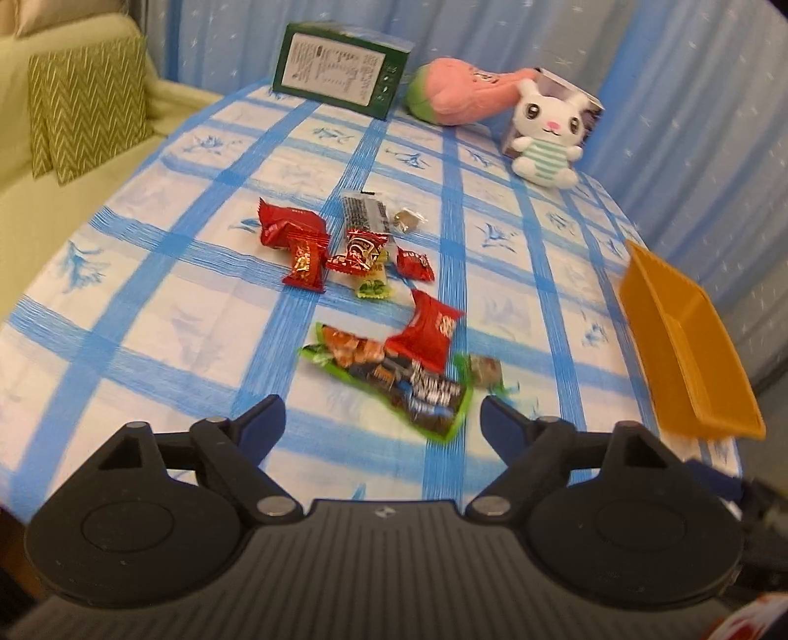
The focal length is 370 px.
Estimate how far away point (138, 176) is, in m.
0.295
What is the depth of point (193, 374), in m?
0.204
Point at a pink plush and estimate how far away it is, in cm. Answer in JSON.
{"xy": [447, 92], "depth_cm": 53.2}
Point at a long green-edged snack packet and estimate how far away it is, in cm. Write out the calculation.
Position in the image: (433, 403)
Endpoints: (310, 344), (464, 419)
Span in pixels = √((464 − 310)² + (419 − 344)²) = 171 px
Physical span ≈ 10.7 cm
Depth = focal length × physical span ÷ span in pixels = 370 × 10.7 ÷ 171 = 23.2 cm
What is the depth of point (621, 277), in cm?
46.6
